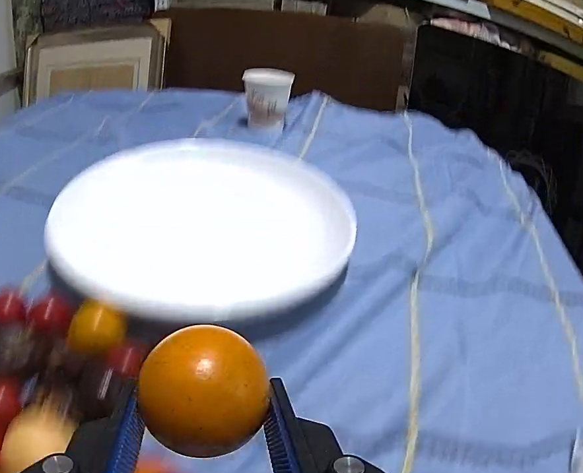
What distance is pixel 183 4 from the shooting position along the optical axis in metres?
1.329

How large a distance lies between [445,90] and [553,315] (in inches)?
44.18

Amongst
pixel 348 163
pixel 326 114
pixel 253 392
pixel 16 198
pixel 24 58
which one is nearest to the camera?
pixel 253 392

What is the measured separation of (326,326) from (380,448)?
3.80 inches

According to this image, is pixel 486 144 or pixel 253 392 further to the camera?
pixel 486 144

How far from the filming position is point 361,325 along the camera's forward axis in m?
0.284

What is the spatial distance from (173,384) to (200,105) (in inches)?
25.63

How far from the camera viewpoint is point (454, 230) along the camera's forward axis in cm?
40.8

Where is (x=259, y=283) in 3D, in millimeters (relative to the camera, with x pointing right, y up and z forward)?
(-24, -35, 302)

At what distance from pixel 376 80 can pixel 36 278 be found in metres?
1.304

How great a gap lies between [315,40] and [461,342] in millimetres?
1270

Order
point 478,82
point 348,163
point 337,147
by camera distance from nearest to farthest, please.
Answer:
1. point 348,163
2. point 337,147
3. point 478,82

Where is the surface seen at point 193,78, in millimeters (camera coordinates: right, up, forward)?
(-334, 595, 1398)

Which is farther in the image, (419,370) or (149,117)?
(149,117)

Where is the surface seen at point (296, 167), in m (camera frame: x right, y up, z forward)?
(0.006, 0.071, 0.413)

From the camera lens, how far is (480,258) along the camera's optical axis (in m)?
0.378

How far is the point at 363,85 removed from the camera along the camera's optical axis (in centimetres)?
134.6

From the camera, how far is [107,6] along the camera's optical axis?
136.0 cm

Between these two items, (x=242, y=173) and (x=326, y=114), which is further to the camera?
(x=326, y=114)

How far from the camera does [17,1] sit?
123.2 cm

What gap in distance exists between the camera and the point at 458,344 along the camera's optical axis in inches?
10.97

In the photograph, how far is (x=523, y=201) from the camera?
49.6 cm

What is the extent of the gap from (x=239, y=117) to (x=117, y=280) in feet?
1.424
